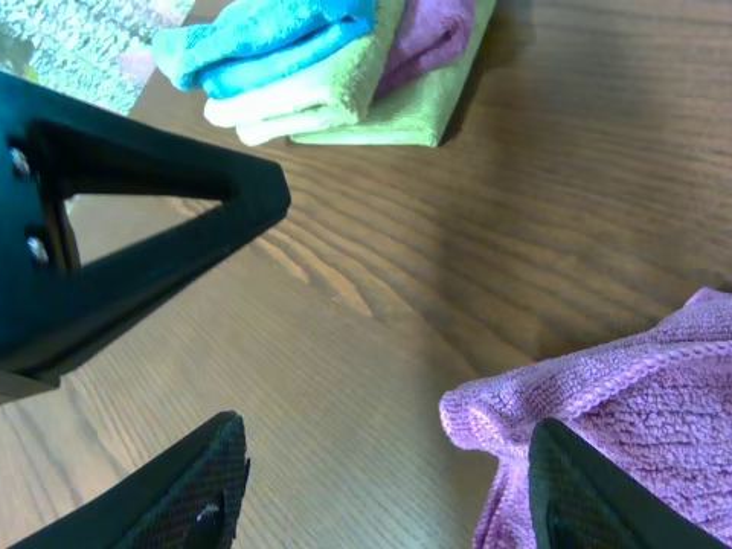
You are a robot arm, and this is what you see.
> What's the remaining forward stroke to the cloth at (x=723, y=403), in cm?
5 cm
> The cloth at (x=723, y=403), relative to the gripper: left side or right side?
right
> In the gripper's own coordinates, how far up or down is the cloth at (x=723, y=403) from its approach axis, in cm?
down: 3 cm
